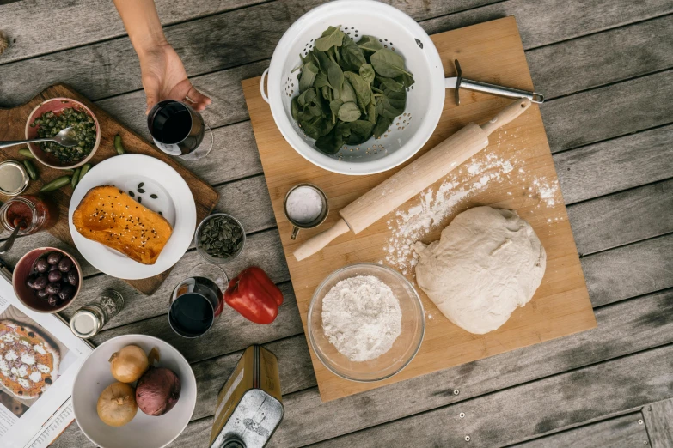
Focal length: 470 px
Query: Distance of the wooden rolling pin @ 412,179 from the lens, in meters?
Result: approx. 0.725 m
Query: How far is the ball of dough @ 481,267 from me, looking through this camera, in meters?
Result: approx. 0.711 m
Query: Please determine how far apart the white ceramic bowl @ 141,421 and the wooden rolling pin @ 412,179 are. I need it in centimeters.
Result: approx. 60.4 cm
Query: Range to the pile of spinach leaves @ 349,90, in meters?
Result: approx. 0.639 m
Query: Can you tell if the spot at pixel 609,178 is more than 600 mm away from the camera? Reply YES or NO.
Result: YES
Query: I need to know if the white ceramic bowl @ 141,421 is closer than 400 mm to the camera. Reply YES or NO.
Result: NO
